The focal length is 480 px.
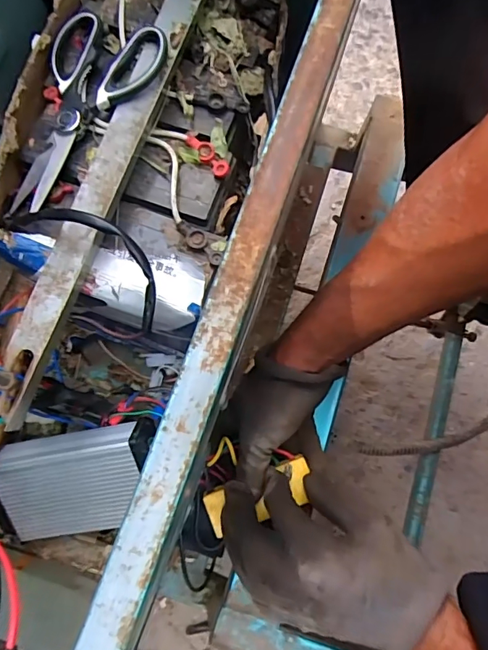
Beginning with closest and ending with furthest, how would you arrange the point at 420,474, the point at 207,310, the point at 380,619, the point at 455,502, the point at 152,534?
the point at 152,534 < the point at 207,310 < the point at 380,619 < the point at 420,474 < the point at 455,502

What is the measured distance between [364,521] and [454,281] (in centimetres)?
18.3

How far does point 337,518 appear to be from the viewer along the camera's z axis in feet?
1.157

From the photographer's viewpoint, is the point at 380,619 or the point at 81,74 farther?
the point at 81,74

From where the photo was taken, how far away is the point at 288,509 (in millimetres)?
350

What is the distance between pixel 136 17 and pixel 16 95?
13.7 cm

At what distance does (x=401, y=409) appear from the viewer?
80.4 centimetres

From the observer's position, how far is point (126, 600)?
19.1 cm

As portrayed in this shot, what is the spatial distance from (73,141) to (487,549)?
0.819 metres

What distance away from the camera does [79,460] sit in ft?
1.332

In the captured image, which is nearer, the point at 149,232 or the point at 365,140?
the point at 149,232

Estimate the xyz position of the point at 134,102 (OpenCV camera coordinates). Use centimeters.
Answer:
(-9.3, -18.9, 39.8)

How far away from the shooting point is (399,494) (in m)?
0.772

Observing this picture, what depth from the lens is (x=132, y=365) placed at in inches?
20.81

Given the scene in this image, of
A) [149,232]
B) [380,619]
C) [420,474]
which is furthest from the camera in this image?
[420,474]

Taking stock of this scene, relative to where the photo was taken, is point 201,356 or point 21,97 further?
point 21,97

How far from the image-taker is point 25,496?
16.54 inches

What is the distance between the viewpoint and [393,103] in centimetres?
54.3

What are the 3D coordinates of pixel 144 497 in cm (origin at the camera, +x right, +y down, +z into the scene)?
(-4.2, 7.3, 20.0)

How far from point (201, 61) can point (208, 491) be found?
0.380 metres

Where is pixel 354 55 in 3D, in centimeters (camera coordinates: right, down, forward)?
(21.6, -53.3, 94.7)

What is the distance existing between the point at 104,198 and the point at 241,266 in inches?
8.15

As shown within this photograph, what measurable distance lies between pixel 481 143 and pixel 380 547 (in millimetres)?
254
